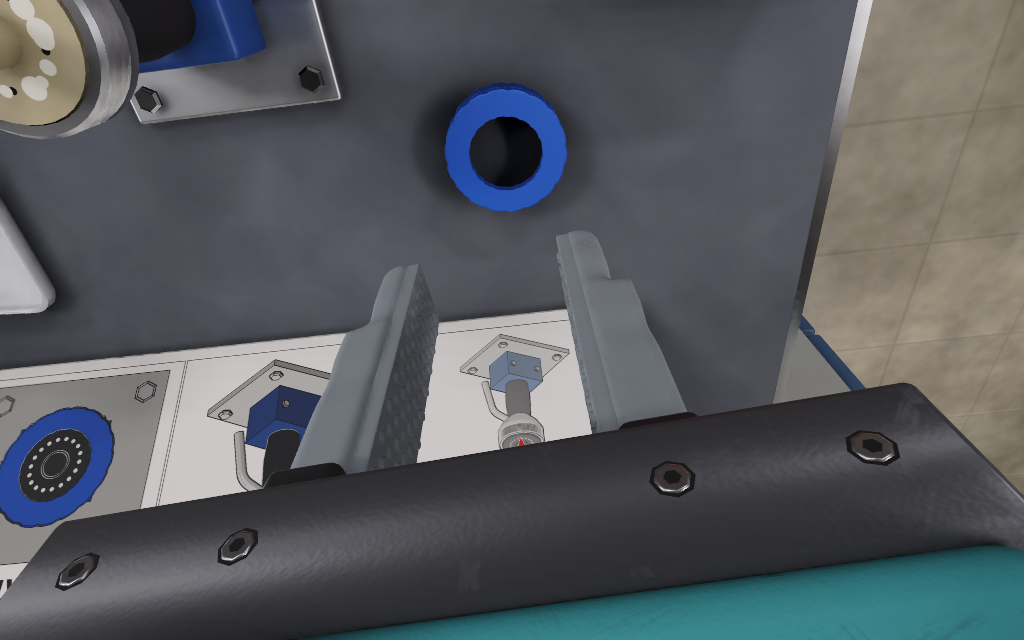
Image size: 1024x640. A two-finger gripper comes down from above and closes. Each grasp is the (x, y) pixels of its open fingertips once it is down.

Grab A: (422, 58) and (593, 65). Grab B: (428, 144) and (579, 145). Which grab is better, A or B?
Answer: B

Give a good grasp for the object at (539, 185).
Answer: [[425, 150], [583, 141]]

